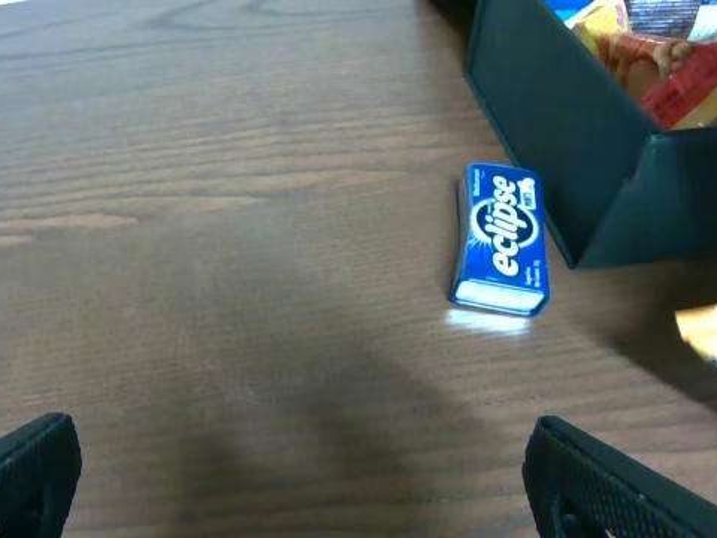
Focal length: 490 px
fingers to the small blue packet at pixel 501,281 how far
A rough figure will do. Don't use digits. Fifteen centimetres
